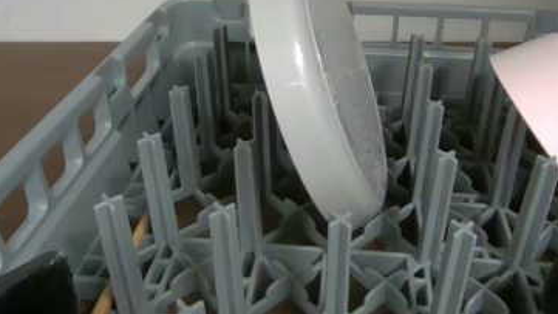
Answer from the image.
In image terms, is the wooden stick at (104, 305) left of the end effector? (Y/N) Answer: Y
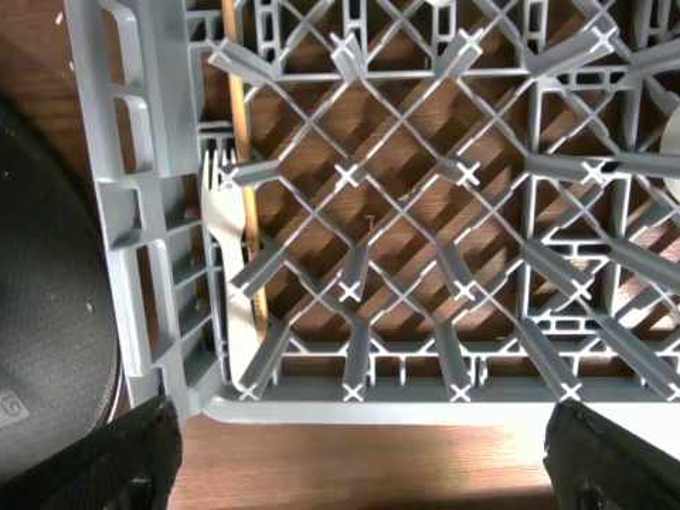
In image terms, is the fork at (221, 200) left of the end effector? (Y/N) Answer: Y
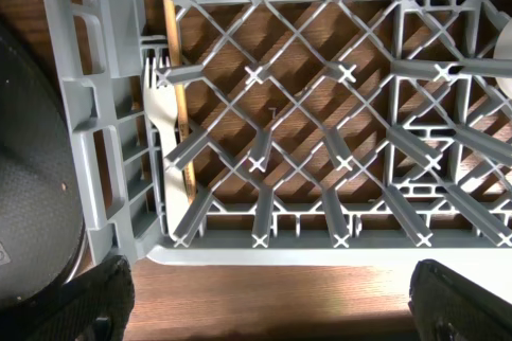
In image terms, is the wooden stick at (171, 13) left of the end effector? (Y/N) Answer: Y
